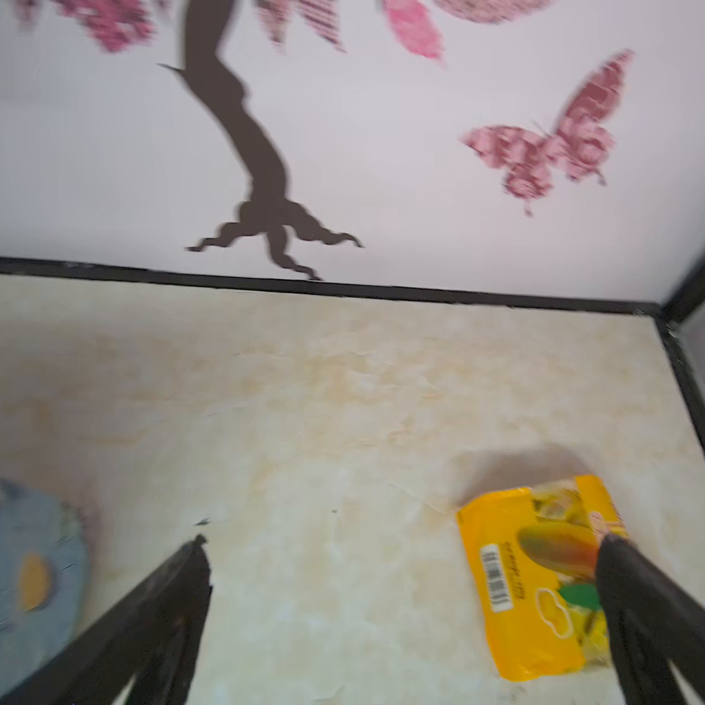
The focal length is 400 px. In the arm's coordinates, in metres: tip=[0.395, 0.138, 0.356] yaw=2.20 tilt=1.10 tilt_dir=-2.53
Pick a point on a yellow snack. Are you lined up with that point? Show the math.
Yellow snack: at (536, 579)
Spot straight below the gripper: (386, 624)
Gap right in the picture ≈ 0.130 m
Gap up in the picture ≈ 0.026 m
Picture right, in the arm's axes = (cos(yaw), sin(yaw)) = (cos(2.20), sin(2.20)) = (-0.589, 0.808)
Picture up, in the arm's axes = (-sin(yaw), cos(yaw)) = (-0.808, -0.589)
Move = gap right * picture right + gap up * picture up = 0.130 * (-0.589, 0.808) + 0.026 * (-0.808, -0.589) = (-0.098, 0.090) m
Target = tip + move = (0.395, 0.138) + (-0.098, 0.090) = (0.297, 0.228) m
Distance to move = sqrt((-0.098)^2 + 0.090^2) = 0.133 m
Lined up (within 0.02 m)? 0.133 >= 0.02, so no
